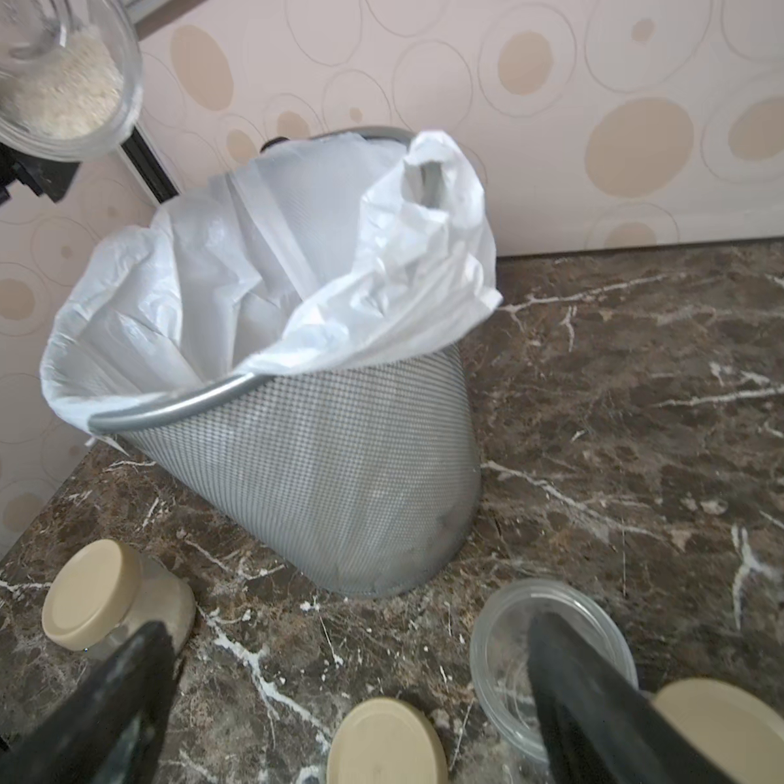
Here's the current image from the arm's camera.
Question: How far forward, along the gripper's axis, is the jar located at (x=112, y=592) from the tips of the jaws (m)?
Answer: 0.190 m

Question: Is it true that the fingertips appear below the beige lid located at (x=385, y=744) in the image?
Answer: No

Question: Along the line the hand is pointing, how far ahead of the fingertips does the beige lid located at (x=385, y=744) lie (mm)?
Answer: 108 mm

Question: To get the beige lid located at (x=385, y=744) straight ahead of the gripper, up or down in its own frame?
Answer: Down

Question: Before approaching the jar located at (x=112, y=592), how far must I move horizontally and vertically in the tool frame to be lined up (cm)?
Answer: Left 20.0 cm / down 21.3 cm

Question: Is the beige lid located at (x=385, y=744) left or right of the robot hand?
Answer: Right

